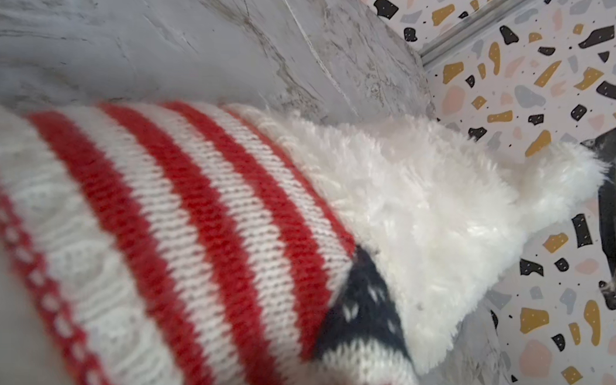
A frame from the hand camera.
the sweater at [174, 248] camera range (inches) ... 3.1
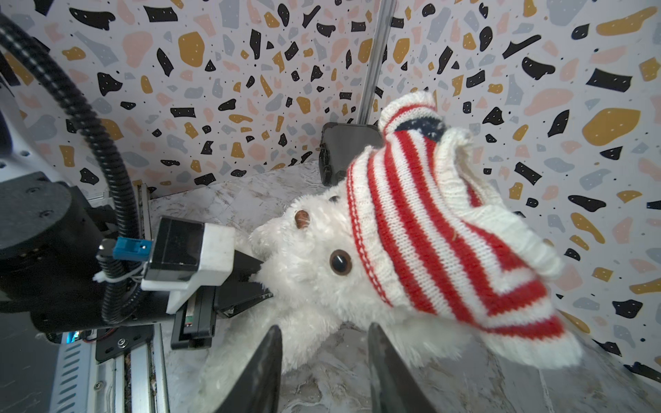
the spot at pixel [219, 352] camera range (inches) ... 8.6
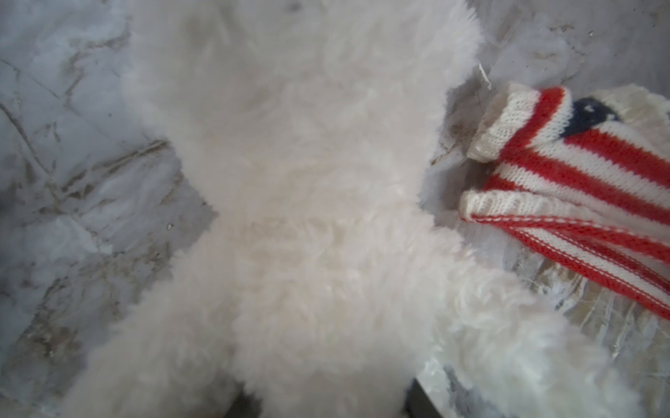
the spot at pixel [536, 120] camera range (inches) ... 4.2
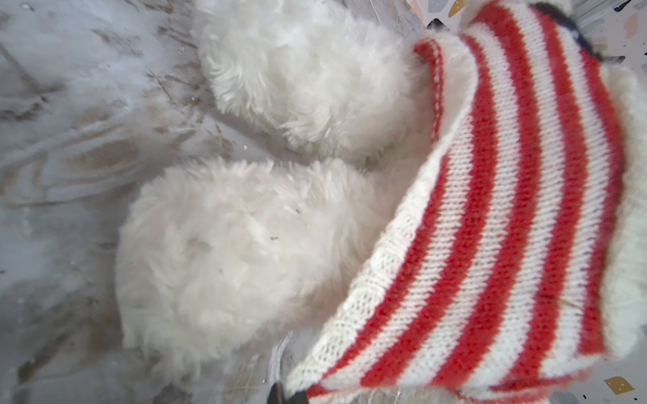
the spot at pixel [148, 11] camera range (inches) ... 6.0
